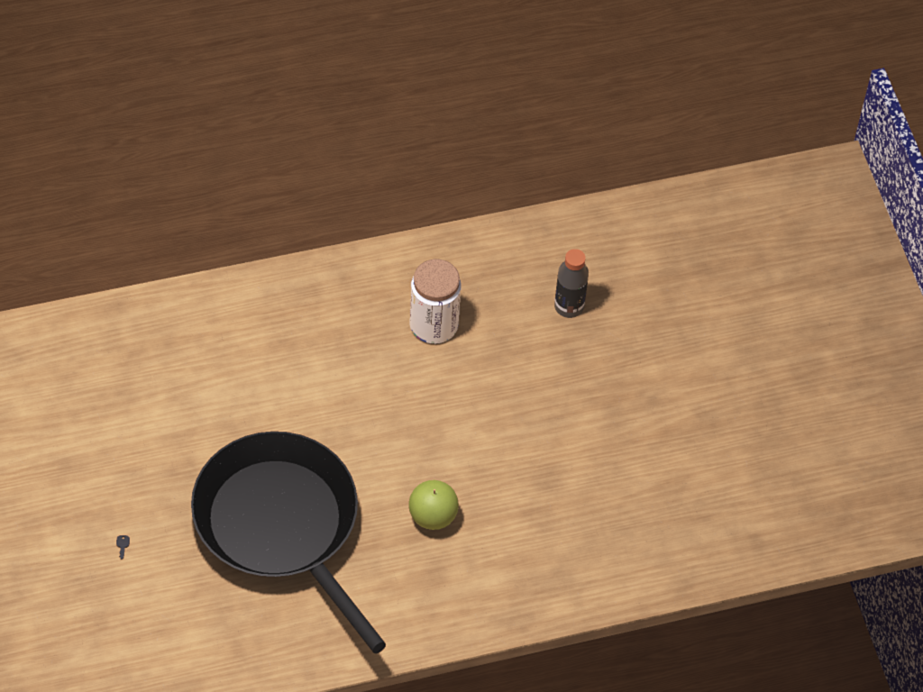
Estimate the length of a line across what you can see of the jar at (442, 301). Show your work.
Actual size ≈ 7.1 cm
Opposite edges: (411, 300), (459, 302)
Size in the image = √((459 - 411)² + (302 - 300)²) = 48 px
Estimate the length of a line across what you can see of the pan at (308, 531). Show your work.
Actual size ≈ 18.3 cm
Opposite edges: (282, 575), (347, 469)
Size in the image = √((347 - 282)² + (575 - 469)²) = 124 px
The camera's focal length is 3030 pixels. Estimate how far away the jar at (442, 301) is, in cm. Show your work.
Distance = focal length · actual size / size in the image = 3030 · 7.1 / 48 = 448.2 cm
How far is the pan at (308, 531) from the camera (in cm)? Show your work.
Distance = focal length · actual size / size in the image = 3030 · 18.3 / 124 = 447.2 cm
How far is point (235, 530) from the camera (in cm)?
438.0
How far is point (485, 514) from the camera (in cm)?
441.5
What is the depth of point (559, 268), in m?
4.540
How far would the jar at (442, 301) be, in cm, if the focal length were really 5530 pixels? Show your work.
Distance = focal length · actual size / size in the image = 5530 · 7.1 / 48 = 818.0 cm
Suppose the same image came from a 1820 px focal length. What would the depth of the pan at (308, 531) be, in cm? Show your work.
Distance = focal length · actual size / size in the image = 1820 · 18.3 / 124 = 268.6 cm
